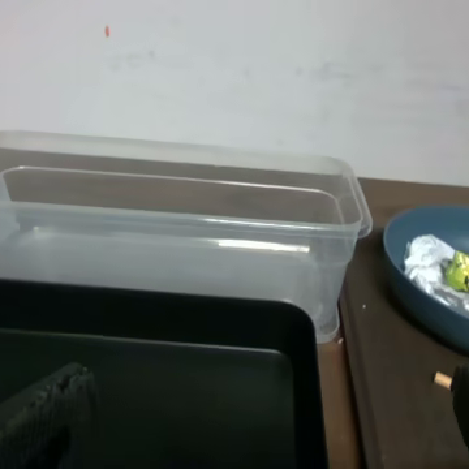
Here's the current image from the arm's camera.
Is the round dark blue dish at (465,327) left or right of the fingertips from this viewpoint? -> right
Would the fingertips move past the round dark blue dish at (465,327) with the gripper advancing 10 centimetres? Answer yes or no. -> no
